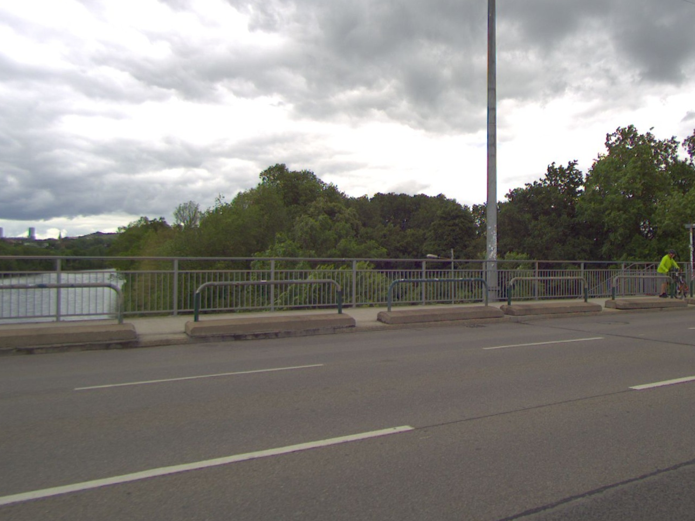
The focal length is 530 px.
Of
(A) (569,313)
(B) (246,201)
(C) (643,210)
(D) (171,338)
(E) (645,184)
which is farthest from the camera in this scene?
(B) (246,201)

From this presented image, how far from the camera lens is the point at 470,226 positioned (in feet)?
221

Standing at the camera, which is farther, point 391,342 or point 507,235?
point 507,235

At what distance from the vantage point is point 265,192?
66.3m

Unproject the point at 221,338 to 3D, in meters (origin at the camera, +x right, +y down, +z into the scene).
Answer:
(-2.19, 1.32, 9.56)

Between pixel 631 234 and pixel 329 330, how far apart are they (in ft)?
132

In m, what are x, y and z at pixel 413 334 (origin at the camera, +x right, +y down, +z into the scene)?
(1.26, 1.34, 9.96)

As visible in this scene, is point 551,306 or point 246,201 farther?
point 246,201

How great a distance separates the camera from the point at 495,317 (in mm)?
12728

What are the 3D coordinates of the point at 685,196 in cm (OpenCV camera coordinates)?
(2244, -408, 3332)

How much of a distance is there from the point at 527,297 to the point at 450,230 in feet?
170

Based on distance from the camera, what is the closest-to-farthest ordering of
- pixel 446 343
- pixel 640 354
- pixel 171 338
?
pixel 640 354
pixel 446 343
pixel 171 338

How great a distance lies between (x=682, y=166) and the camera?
150ft

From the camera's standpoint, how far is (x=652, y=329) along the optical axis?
33.5 feet

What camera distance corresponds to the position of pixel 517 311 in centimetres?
1326

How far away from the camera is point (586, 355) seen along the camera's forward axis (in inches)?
293

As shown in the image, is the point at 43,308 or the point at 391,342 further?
the point at 43,308

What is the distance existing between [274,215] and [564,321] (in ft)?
192

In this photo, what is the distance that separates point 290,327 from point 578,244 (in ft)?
136

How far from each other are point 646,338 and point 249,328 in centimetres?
734

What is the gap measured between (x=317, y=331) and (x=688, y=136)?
5486 centimetres

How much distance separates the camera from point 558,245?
44846 millimetres

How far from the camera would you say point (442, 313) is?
1226cm
